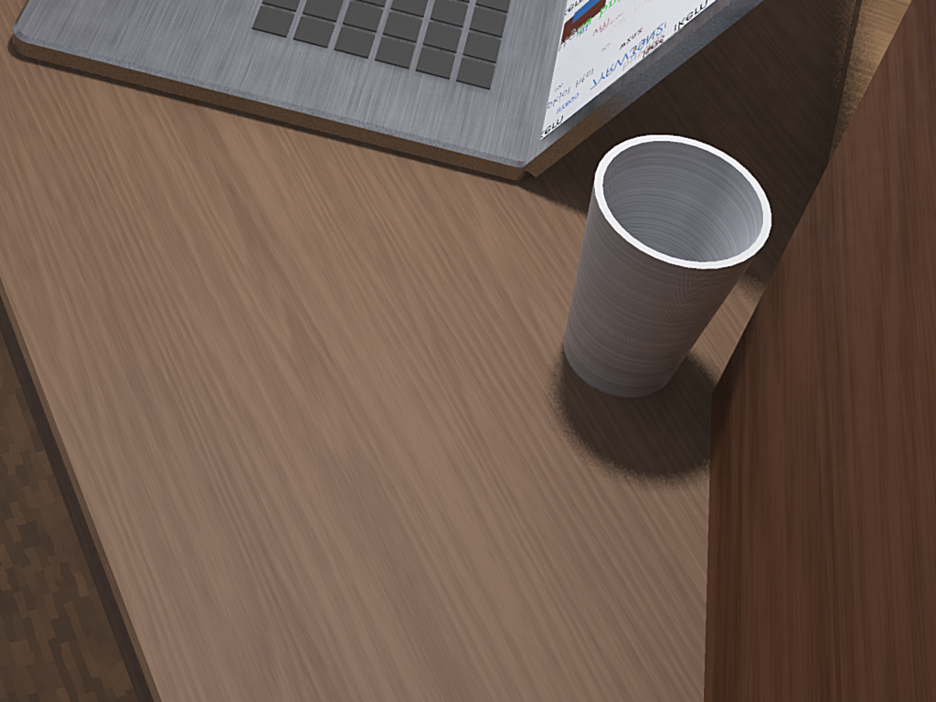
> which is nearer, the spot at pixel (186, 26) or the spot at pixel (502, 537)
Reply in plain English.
the spot at pixel (502, 537)
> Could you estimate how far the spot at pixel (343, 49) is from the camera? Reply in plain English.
73.1 cm from the camera.
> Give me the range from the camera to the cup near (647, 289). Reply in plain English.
That's 59.1 cm.
